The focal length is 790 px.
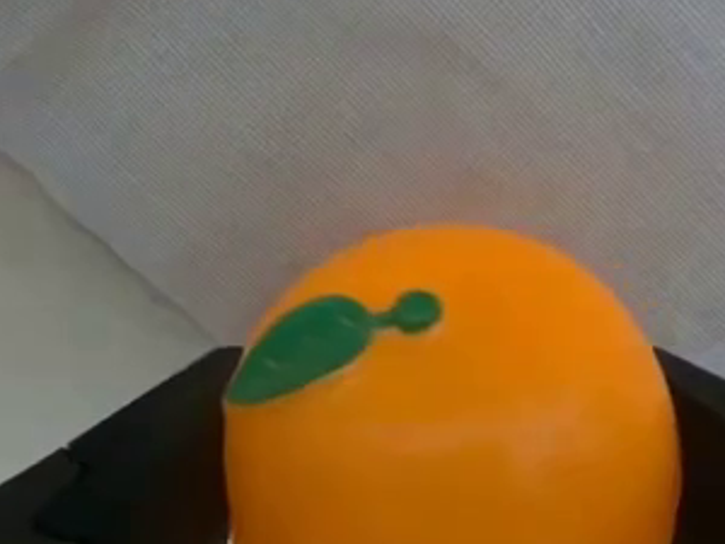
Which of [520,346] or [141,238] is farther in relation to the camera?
[141,238]

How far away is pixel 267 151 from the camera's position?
10.7 centimetres

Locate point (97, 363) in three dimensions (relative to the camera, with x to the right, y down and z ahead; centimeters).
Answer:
(-4.2, 1.5, 12.6)

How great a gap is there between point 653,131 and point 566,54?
0.02m

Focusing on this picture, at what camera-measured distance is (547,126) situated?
10.5 cm

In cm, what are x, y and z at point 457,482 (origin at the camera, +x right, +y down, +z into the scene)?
(0.9, 2.0, 7.4)

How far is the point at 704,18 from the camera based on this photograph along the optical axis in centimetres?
9.9

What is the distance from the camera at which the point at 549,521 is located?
0.07m

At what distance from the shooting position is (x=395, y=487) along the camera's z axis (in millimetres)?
75

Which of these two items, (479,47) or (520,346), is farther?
(479,47)

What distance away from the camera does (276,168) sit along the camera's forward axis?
108 millimetres

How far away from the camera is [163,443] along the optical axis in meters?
0.08

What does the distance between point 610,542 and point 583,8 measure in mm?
64

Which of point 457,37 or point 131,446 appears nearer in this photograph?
point 131,446

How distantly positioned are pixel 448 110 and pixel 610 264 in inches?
1.29

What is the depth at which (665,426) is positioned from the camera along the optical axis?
0.08 m

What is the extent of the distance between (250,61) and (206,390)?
0.139 feet

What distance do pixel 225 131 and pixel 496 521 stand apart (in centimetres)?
6.1

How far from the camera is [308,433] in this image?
0.08m

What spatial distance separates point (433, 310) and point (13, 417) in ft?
0.28

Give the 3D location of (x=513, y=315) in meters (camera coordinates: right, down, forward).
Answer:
(0.015, 0.004, 0.079)
